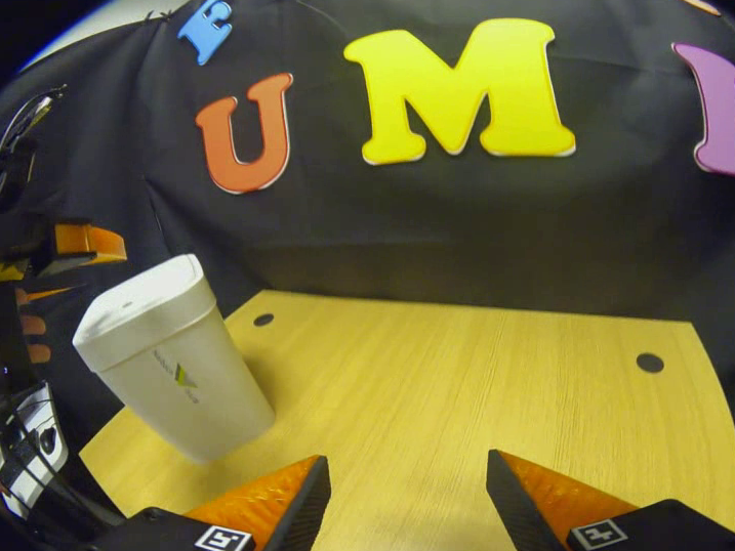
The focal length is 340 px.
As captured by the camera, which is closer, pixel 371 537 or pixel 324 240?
pixel 371 537

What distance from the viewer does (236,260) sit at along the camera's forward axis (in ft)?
2.89

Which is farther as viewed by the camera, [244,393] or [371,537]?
[244,393]

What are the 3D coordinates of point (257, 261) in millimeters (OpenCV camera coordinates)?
(-293, -47, 843)

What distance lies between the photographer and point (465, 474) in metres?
0.31

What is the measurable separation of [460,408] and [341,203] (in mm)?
478

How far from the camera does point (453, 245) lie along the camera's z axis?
1.928 feet

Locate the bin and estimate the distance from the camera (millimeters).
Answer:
(175, 372), 340 millimeters

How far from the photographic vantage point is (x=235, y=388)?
1.301 feet

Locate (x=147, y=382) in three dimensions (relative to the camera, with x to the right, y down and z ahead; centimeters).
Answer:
(-27.9, 13.5, 31.8)

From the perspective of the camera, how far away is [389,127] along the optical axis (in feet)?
1.72

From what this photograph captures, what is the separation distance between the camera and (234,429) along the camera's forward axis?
0.41m

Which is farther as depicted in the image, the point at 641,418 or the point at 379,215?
the point at 379,215

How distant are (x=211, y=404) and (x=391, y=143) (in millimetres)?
542

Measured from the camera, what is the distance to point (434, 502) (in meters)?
0.29

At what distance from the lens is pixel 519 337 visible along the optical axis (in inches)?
21.10

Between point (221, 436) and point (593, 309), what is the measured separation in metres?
0.69

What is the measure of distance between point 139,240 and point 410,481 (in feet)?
3.10
